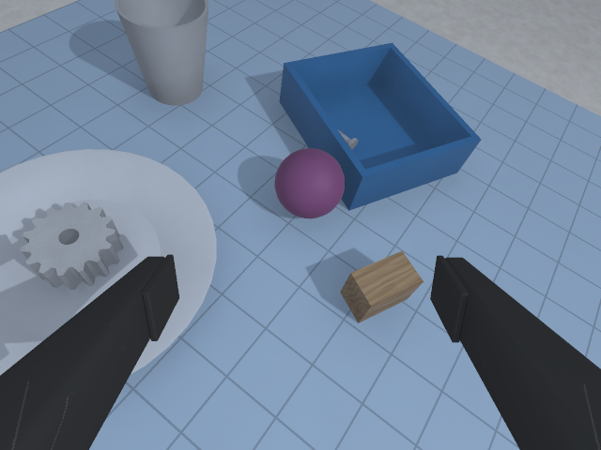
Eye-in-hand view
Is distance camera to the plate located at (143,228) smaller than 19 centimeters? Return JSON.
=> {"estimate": false}
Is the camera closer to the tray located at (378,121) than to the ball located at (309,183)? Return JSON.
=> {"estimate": false}
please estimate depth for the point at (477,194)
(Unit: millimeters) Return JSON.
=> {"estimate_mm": 379}
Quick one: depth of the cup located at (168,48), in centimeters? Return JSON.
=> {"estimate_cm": 32.8}
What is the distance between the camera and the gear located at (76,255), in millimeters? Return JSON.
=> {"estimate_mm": 263}
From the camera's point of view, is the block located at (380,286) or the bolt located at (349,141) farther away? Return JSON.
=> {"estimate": "bolt"}
